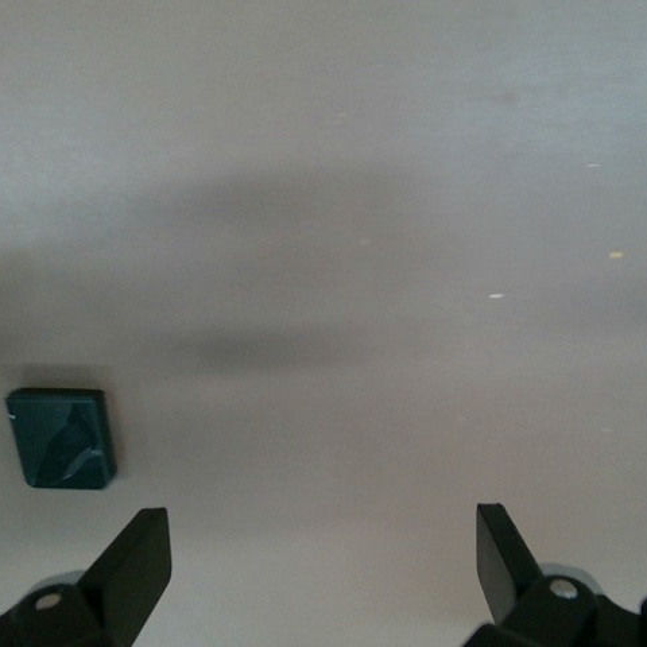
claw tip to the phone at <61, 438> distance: 0.325m
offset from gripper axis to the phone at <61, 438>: 0.217m to the left, 0.056m down
